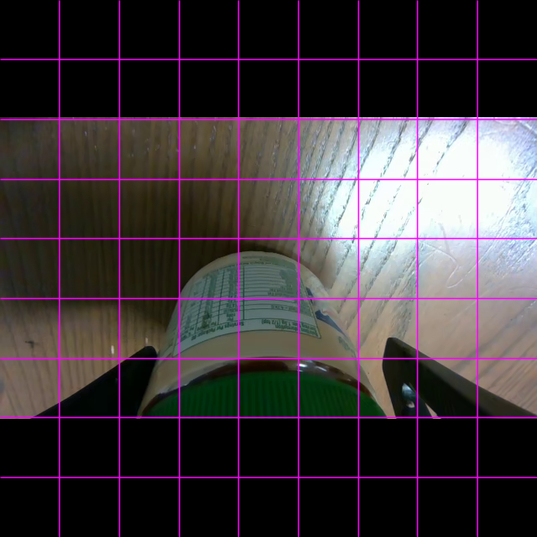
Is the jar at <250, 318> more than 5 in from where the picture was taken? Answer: no
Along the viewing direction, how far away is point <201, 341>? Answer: The depth is 2.7 in.
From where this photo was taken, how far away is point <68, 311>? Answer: It's about 4.8 in away.
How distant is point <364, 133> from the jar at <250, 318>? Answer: Close to 2.9 in.
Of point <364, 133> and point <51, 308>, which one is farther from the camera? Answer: That's point <51, 308>.
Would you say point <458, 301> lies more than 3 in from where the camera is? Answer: yes
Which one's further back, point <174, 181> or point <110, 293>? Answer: Farther: point <110, 293>
